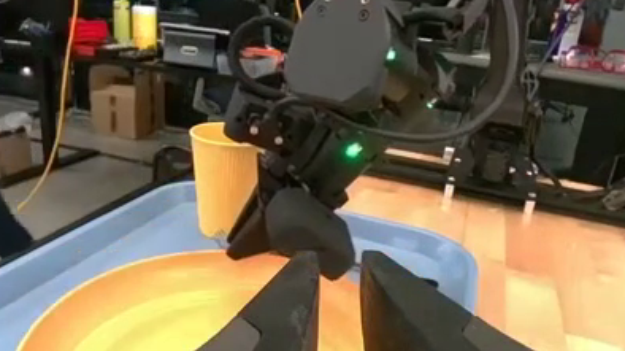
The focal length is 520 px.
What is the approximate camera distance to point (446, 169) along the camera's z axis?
80.7cm

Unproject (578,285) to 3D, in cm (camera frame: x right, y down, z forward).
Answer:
(27.4, 11.3, 53.8)

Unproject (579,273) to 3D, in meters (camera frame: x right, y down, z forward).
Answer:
(0.288, 0.107, 0.563)

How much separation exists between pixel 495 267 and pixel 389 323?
0.51 metres

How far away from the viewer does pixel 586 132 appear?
1.20m

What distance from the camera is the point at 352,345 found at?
38.1cm

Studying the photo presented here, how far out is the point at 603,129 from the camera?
1191 millimetres

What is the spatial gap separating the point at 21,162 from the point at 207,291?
2.75 m

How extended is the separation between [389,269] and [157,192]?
1.628 ft

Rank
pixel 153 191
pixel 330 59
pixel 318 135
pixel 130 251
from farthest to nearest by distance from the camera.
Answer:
pixel 153 191
pixel 130 251
pixel 318 135
pixel 330 59

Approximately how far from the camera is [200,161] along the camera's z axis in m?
0.51

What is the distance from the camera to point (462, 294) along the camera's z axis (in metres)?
0.45

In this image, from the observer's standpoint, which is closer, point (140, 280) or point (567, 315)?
point (140, 280)

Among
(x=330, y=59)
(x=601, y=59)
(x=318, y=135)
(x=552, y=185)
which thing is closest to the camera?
(x=330, y=59)

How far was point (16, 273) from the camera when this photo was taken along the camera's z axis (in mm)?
372

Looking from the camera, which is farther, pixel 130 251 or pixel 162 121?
pixel 162 121

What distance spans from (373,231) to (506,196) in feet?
0.90

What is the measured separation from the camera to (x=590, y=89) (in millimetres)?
1175

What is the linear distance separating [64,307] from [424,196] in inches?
20.75

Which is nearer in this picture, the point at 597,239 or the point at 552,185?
the point at 597,239

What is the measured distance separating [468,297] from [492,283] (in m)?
0.10

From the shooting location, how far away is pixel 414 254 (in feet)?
1.78

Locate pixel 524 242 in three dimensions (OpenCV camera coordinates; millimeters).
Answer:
(254, 80, 625)
